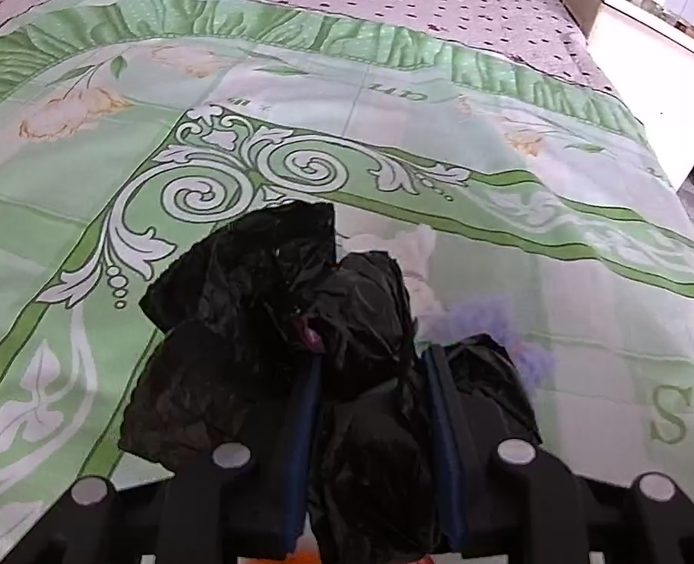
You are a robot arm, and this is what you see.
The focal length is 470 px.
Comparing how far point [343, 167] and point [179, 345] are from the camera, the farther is point [343, 167].
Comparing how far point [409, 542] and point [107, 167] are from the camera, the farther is point [107, 167].
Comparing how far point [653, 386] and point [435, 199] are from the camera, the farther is point [435, 199].
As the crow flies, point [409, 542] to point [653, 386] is 27.5 centimetres.
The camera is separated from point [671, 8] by 158.3 centimetres.
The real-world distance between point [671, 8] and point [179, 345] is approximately 254.5 centimetres.
